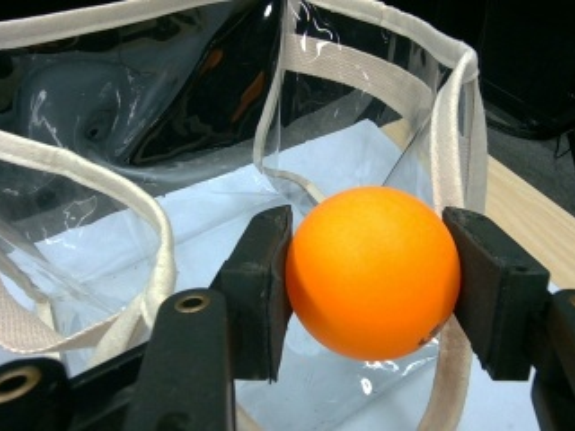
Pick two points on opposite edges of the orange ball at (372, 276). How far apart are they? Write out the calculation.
True size: about 3.8 cm
Endpoints: (372, 187), (372, 360)
Size in the image = 360 - 187 = 173 px
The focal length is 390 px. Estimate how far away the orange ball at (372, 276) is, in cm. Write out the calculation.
Distance = focal length * true size / size in the image = 390 * 3.8 / 173 = 8.6 cm
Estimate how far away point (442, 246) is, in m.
0.086
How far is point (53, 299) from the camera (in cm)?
30.7
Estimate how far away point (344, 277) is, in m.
0.080
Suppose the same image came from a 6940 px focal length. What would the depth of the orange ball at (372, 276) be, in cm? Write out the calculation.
Distance = focal length * true size / size in the image = 6940 * 3.8 / 173 = 152.4 cm
